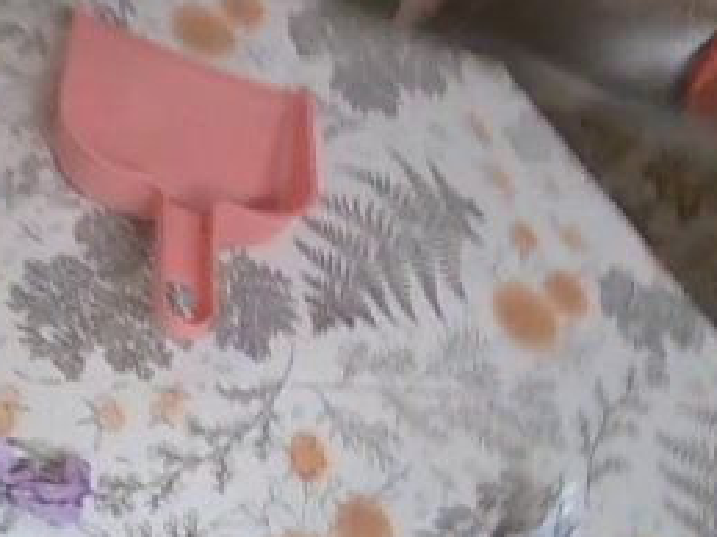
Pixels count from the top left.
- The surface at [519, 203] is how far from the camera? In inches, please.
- approximately 26.2 in
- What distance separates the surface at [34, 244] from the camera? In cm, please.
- approximately 47.4 cm
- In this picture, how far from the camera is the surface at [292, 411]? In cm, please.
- approximately 50.2 cm
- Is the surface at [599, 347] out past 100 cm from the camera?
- no
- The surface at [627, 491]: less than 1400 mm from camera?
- yes
